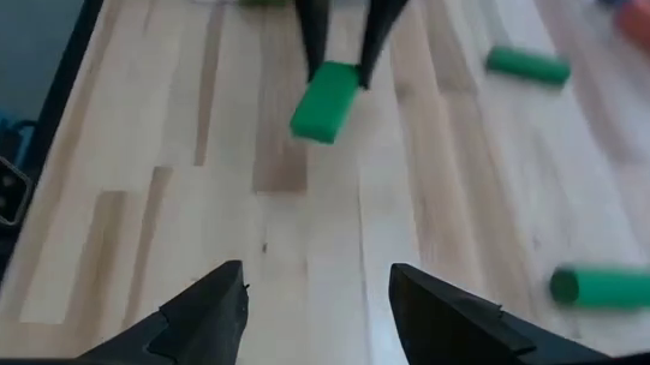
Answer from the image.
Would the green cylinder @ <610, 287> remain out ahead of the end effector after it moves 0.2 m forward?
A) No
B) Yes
A) No
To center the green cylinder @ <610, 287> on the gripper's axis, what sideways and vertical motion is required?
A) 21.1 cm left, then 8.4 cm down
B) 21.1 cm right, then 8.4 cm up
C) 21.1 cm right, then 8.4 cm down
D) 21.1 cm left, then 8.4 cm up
C) 21.1 cm right, then 8.4 cm down
